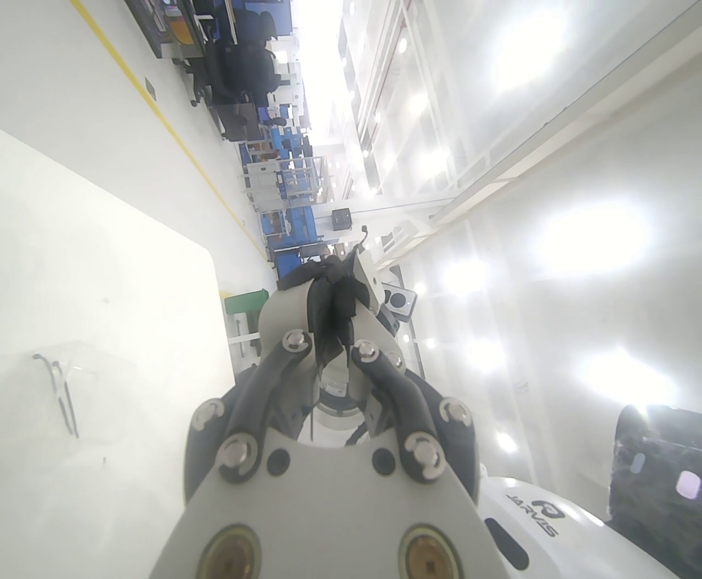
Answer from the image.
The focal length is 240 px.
pixel (278, 413) depth from viewpoint - 7.9 centimeters.
direct distance pixel (105, 363)–pixel (324, 464) - 42.4 centimeters.
pixel (354, 458) distance from viewpoint - 6.3 centimeters.
depth to pixel (105, 363) - 33.7 centimeters.
